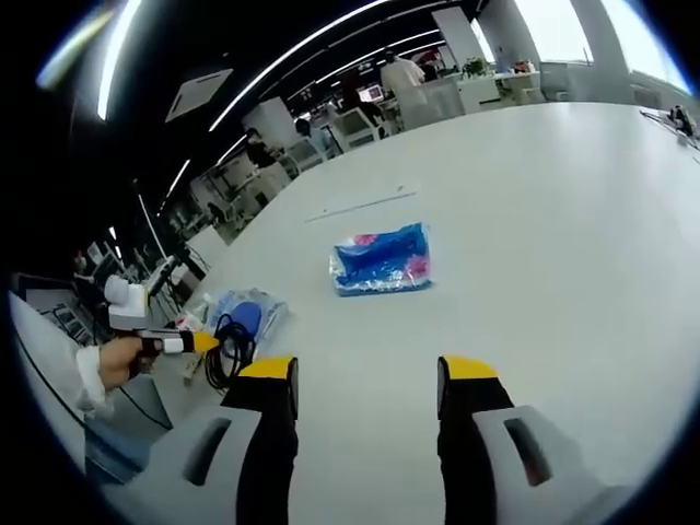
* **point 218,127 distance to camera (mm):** 4072
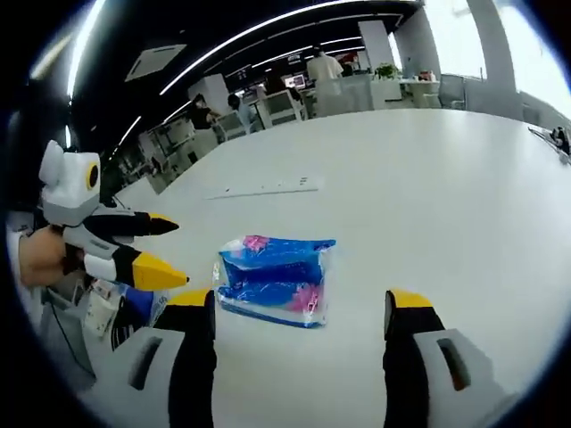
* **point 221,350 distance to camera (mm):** 146
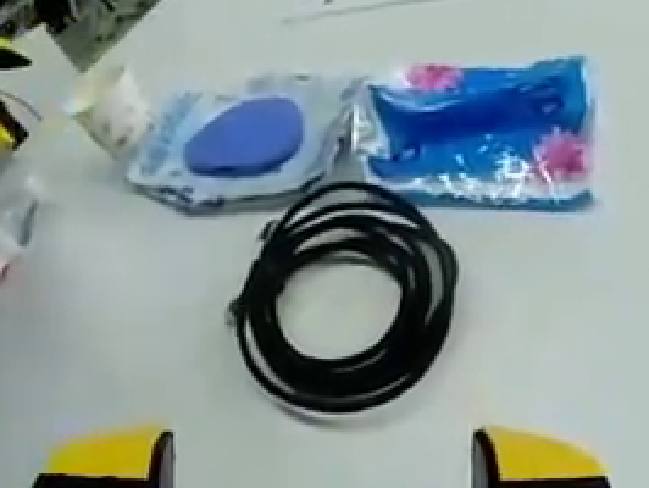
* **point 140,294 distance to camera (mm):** 333
